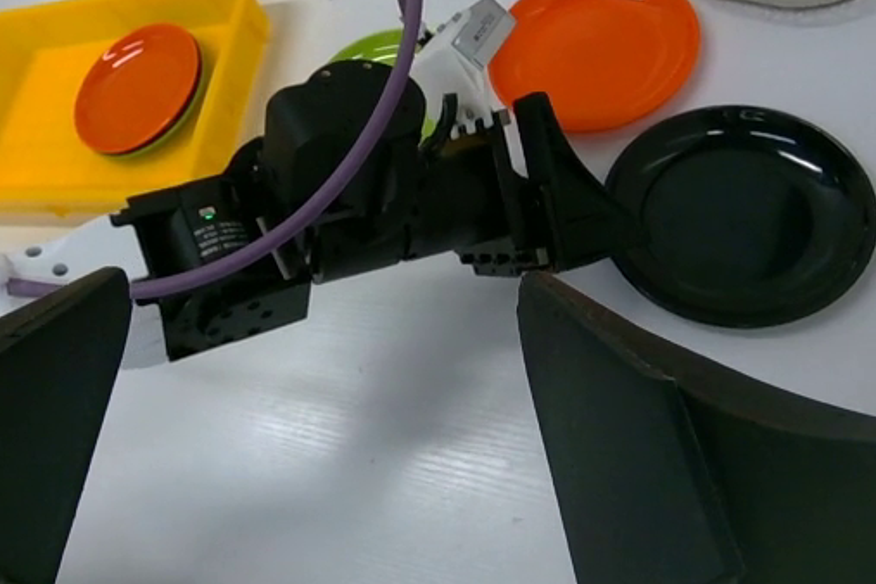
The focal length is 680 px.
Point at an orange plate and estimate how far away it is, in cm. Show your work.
Position in the image: (137, 90)
Endpoints: (82, 139), (195, 40)
Apparent size = sqrt((195 - 82)^2 + (139 - 40)^2) = 150 px
Actual size: about 15.0 cm
Distance from the camera = focal length * actual size / apparent size = 680 * 15.0 / 150 = 68.0 cm
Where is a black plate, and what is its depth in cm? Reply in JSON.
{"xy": [755, 209], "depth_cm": 41.8}
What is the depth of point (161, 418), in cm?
53.0
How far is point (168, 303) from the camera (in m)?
0.299
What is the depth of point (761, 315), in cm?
38.4
